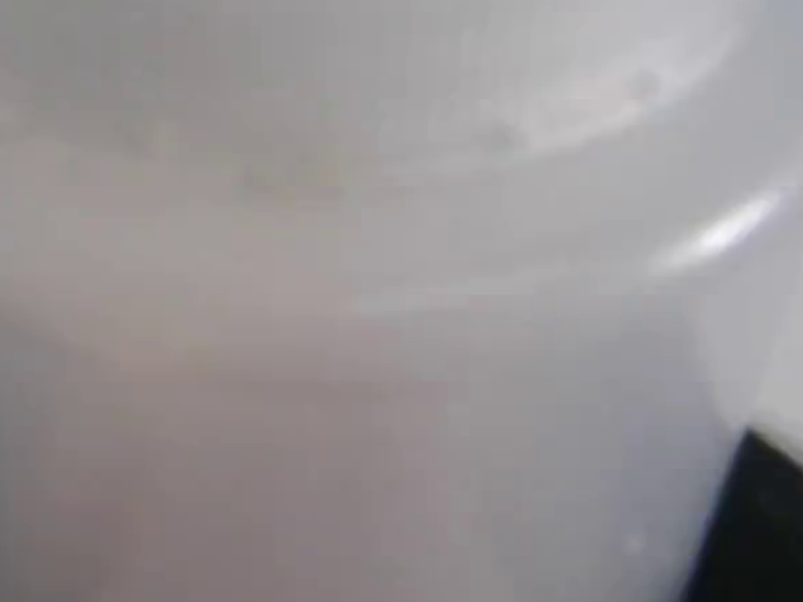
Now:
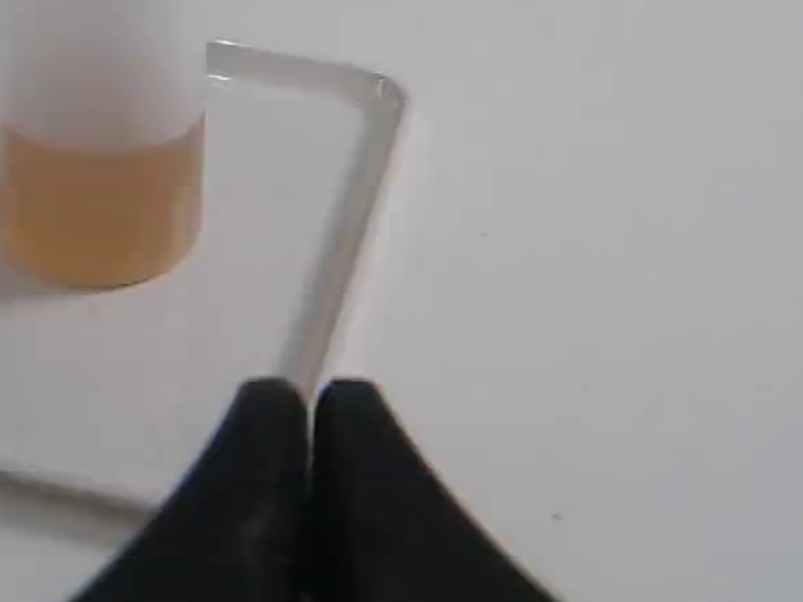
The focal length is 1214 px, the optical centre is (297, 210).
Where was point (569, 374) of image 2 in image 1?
out of view
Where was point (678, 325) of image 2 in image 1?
out of view
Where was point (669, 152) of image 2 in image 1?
out of view
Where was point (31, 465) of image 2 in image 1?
out of view
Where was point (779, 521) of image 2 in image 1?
out of view
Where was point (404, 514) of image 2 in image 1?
on the gripper
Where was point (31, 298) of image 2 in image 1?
out of view
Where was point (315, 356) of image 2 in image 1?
out of view
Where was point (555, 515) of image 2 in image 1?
out of view
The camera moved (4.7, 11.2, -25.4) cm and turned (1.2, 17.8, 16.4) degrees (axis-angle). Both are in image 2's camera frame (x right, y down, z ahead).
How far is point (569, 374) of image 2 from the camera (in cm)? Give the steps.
Match in image 1: out of view, so can't triangulate
Depth ~ 40.1 cm
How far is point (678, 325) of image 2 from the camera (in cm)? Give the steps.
Match in image 1: out of view, so can't triangulate
Depth ~ 42.8 cm
